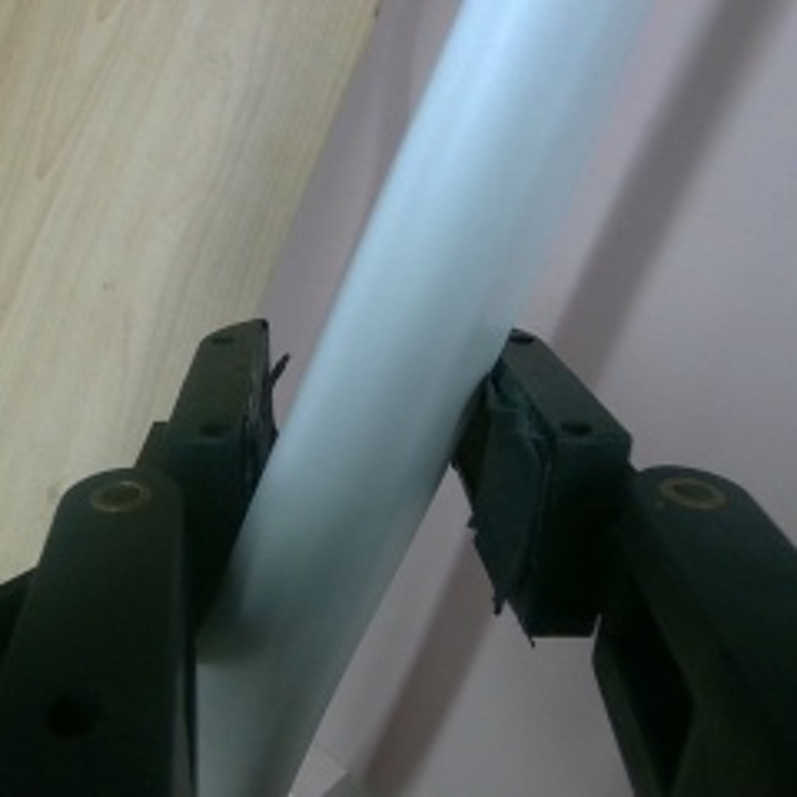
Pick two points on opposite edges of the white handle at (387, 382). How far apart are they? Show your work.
True size ≈ 1.9 cm
Edge pixels: (316, 352), (459, 413)
Size in pixels = √((459 - 316)² + (413 - 352)²) = 155 px
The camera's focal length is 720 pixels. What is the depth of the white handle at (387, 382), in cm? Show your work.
Depth = focal length · true size / size in pixels = 720 · 1.9 / 155 = 8.8 cm
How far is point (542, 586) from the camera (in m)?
0.084
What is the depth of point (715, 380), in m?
0.201
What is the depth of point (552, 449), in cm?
7.9
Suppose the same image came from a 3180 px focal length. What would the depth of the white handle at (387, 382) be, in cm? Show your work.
Depth = focal length · true size / size in pixels = 3180 · 1.9 / 155 = 39.0 cm
